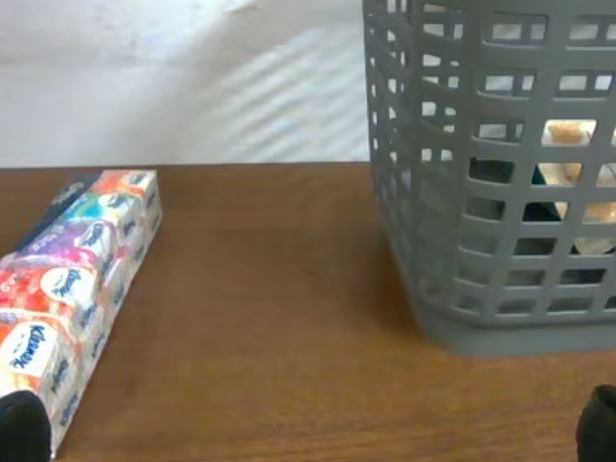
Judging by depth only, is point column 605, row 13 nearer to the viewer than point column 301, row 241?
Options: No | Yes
Yes
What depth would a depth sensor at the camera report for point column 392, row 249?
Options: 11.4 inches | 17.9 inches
17.9 inches
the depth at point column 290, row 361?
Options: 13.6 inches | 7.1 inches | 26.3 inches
13.6 inches
